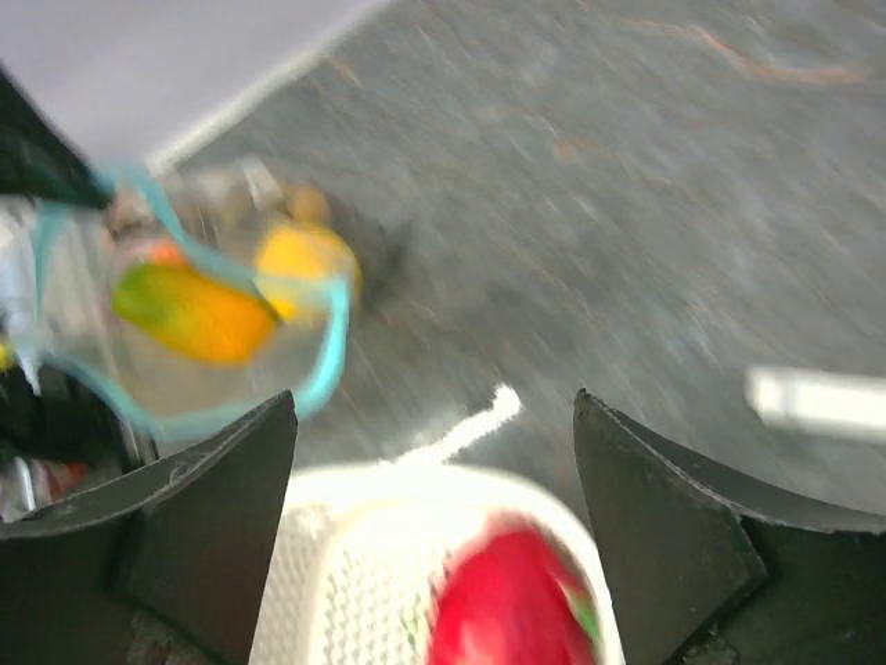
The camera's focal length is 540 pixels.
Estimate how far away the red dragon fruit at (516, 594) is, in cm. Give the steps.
Real span ~ 8.1 cm
Opposite edges: (438, 594), (587, 594)
Apparent span = 587 - 438 = 149 px
Depth = focal length * real span / apparent span = 540 * 8.1 / 149 = 29.4 cm
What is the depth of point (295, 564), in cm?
37.6
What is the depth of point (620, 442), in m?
0.11
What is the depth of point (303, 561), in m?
0.38
